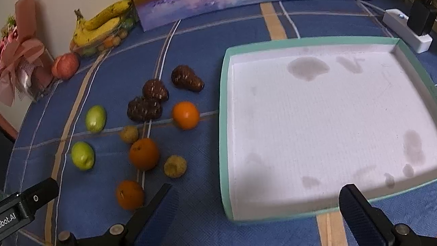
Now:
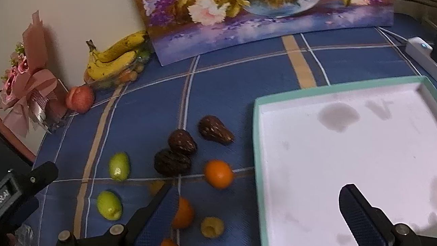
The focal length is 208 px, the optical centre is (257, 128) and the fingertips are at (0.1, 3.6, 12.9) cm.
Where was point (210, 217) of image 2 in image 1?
[174, 156]
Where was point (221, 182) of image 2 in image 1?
[187, 121]
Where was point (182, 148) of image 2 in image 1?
[154, 95]
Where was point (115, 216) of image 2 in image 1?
[88, 165]
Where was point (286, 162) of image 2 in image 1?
[253, 106]
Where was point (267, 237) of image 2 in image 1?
[227, 176]
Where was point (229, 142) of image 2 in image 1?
[199, 89]
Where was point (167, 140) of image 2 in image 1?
[142, 88]
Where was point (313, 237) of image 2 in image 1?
[276, 177]
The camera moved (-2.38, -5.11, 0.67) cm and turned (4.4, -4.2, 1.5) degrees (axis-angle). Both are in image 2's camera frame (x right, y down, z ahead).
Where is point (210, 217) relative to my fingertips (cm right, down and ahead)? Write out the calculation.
Match in image 1: (174, 156)
Lens distortion: too large to triangulate
Estimated depth ≈ 21.6 cm
Right of the camera ≈ -5.3 cm
Down from the camera ≈ 10.0 cm
From the fingertips = (right, down, depth) - fingertips = (-5.3, 10.0, 21.6) - (0.1, 3.6, 12.9) = (-5.4, 6.4, 8.7) cm
Between the fingers? no
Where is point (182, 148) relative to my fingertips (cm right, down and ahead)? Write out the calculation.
Match in image 1: (154, 95)
Lens distortion: too large to triangulate
Estimated depth ≈ 27.4 cm
Right of the camera ≈ -10.5 cm
Down from the camera ≈ 2.7 cm
From the fingertips = (right, down, depth) - fingertips = (-10.5, 2.7, 27.4) - (0.1, 3.6, 12.9) = (-10.6, -0.9, 14.5) cm
Between the fingers? no
